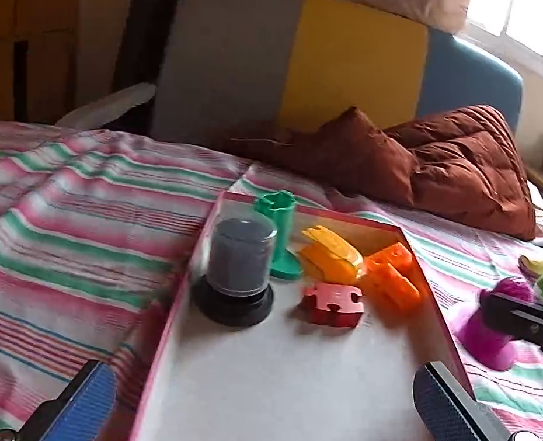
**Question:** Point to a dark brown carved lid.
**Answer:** Not in the image.

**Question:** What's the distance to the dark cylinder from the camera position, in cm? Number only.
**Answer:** 22.5

